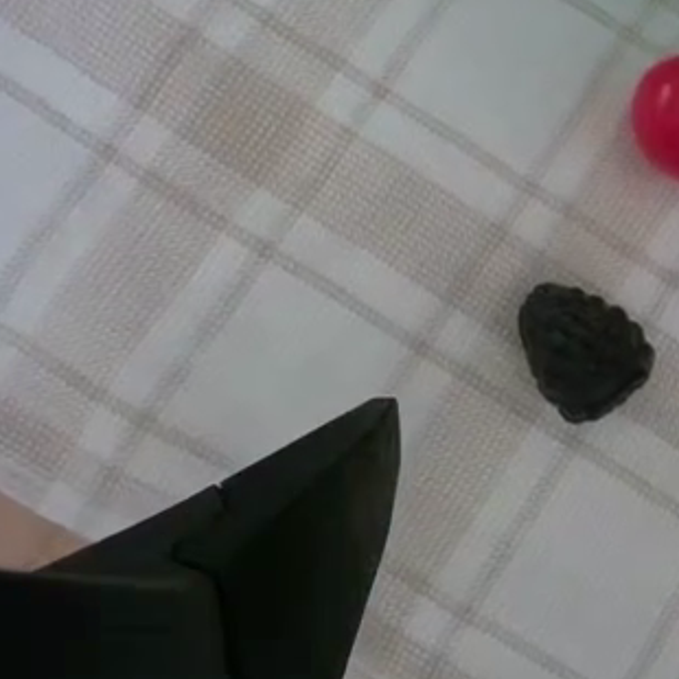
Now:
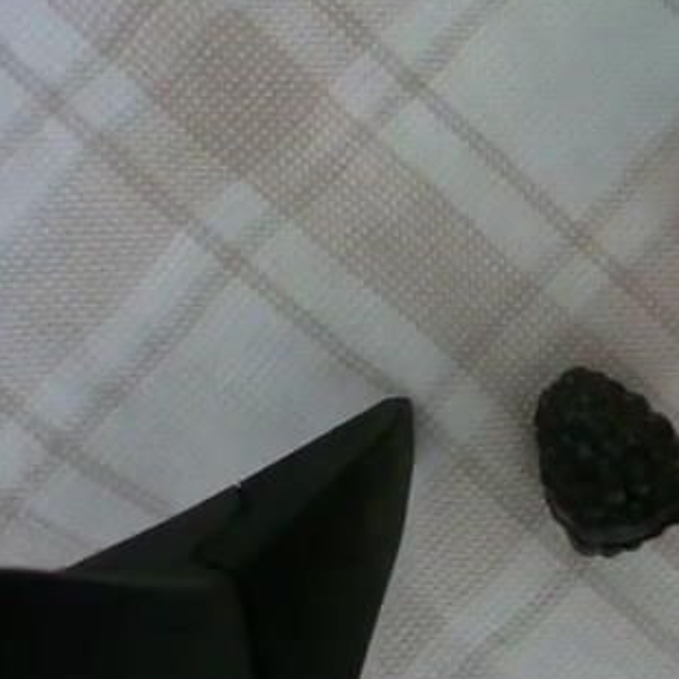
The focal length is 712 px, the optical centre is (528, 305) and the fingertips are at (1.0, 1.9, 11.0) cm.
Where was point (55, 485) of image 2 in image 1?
[144, 452]
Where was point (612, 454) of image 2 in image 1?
[578, 335]
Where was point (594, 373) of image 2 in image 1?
[558, 285]
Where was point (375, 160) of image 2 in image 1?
[361, 154]
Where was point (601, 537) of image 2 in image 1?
[582, 398]
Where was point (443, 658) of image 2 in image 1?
[479, 543]
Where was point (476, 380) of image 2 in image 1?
[464, 311]
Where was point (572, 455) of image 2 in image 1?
[548, 342]
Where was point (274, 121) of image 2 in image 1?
[278, 137]
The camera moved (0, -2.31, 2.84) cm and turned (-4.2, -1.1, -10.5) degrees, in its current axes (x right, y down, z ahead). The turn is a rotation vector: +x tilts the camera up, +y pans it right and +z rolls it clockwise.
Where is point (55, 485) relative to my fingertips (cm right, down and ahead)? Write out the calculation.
Same point in image 1: (144, 452)
Lens distortion: small
Corrected for the turn = (144, 452) rotated by (4.2, 1.1, 10.5) degrees = (149, 328)
Parallax in y = 328 - 485 = -157 px
Pixels from centre = 328 - 305 = 23 px
Depth = (focal length * move down - pixels from centre * move ahead) / parallax = (712 * (-2.31) - 23 * 2.84) / (-157) = (-1644.72 - 65.32) / (-157) = -1710.04 / (-157) = 10.9 cm
Right of the camera = (x - centre x) * depth / focal length = (55 - 528) * 10.9 / 712 = -7.2 cm
Down from the camera = (y - centre y) * depth / focal length = (485 - 305) * 10.9 / 712 = 2.8 cm
From the fingertips = (right, down, depth) - fingertips = (-7.2, 2.8, 10.9) - (1.0, 1.9, 11.0) = (-8.2, 0.9, -0.1) cm
Between the fingers? no
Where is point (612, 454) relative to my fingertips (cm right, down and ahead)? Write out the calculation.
Same point in image 1: (578, 335)
Lens distortion: small
Corrected for the turn = (578, 335) rotated by (4.2, 1.1, 10.5) degrees = (590, 293)
Parallax in y = 293 - 454 = -161 px
Pixels from centre = 293 - 305 = -12 px
Depth = (focal length * move down - pixels from centre * move ahead) / parallax = (712 * (-2.31) - (-12) * 2.84) / (-161) = (-1644.72 - (-34.08)) / (-161) = -1610.64 / (-161) = 10.0 cm
Right of the camera = (x - centre x) * depth / focal length = (612 - 528) * 10.0 / 712 = 1.2 cm
Down from the camera = (y - centre y) * depth / focal length = (454 - 305) * 10.0 / 712 = 2.1 cm
From the fingertips = (right, down, depth) - fingertips = (1.2, 2.1, 10.0) - (1.0, 1.9, 11.0) = (0.2, 0.2, -1.0) cm
Between the fingers? yes
